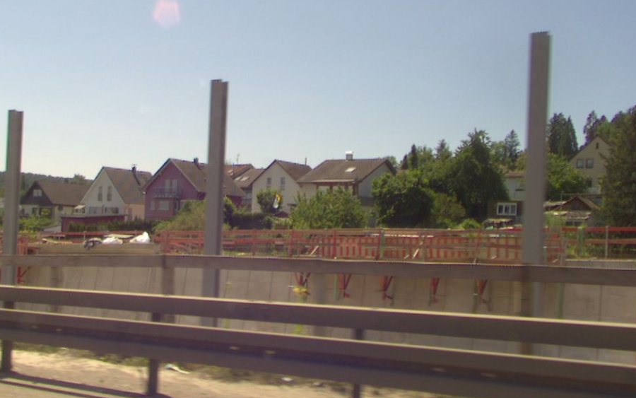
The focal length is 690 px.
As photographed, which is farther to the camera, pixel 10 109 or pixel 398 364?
pixel 398 364

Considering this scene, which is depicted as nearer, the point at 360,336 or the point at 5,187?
the point at 360,336

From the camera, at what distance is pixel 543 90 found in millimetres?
9619

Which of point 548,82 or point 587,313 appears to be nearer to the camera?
point 548,82

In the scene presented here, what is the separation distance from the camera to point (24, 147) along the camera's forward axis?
45.0ft

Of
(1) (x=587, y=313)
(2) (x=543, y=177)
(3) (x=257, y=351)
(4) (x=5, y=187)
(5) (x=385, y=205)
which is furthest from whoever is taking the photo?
(5) (x=385, y=205)

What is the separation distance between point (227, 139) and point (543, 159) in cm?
496

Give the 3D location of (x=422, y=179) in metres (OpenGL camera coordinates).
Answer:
(11.42, 2.01, -81.12)

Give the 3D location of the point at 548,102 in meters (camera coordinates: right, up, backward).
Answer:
(2.94, 1.20, -9.64)

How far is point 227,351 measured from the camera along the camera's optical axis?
3420 cm

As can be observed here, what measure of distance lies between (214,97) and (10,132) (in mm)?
4999

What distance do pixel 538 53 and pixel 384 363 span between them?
909 inches

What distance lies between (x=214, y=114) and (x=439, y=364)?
2131 cm

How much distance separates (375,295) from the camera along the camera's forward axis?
32.0m

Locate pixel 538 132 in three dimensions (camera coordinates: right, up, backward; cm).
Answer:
(280, 82, -961)

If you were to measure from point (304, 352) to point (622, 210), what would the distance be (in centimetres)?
2932

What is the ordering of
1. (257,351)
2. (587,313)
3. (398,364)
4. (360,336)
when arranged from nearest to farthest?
(360,336)
(587,313)
(398,364)
(257,351)

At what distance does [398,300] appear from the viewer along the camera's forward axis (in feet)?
103

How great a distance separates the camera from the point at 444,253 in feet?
101

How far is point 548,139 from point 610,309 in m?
20.8

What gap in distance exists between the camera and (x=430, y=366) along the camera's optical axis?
3026 cm

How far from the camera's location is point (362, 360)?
31.5 metres

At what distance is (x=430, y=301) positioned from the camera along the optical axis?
3103cm
